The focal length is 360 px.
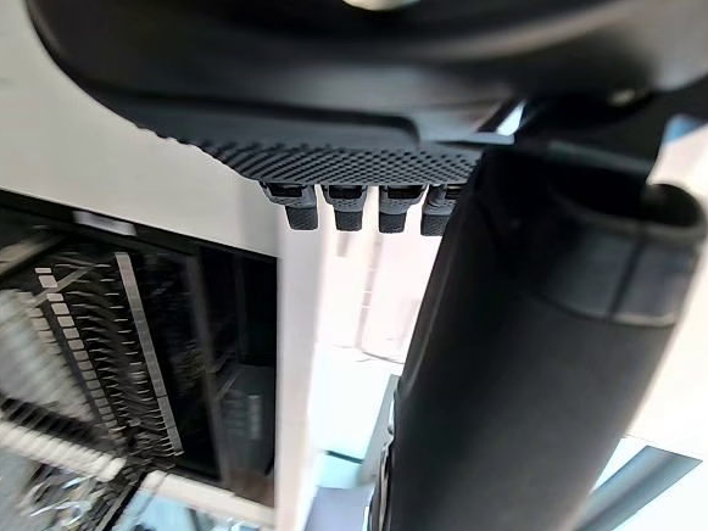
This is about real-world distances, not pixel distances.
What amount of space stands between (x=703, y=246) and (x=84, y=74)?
0.246ft

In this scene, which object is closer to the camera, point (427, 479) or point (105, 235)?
point (427, 479)

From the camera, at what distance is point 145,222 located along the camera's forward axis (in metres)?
0.38

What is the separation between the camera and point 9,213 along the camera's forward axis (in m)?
0.41

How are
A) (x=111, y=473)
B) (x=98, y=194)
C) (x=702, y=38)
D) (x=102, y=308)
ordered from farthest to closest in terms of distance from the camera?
(x=111, y=473), (x=102, y=308), (x=98, y=194), (x=702, y=38)

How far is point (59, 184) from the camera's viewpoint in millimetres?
377

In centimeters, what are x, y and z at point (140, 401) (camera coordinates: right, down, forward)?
(-33.3, 21.3, 57.2)

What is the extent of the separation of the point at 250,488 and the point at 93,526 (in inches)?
9.42

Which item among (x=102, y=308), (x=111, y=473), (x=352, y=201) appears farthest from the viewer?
(x=111, y=473)

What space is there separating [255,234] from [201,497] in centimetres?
64.2

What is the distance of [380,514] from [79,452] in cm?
88.1

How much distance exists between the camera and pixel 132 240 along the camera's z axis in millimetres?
397

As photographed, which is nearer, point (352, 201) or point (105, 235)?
point (352, 201)

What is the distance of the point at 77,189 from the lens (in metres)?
0.38

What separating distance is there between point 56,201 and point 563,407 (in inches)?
19.06

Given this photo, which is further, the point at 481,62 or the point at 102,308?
the point at 102,308

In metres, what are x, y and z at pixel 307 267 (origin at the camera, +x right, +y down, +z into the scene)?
(-0.040, 0.002, 0.318)

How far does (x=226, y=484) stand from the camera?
2.153ft

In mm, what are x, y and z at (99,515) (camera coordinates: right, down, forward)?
(-409, 402, 572)

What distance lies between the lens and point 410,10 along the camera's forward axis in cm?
3.9

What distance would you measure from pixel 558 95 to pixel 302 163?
5.4 centimetres

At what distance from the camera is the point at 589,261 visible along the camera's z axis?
0.119 feet

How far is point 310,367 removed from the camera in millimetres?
388
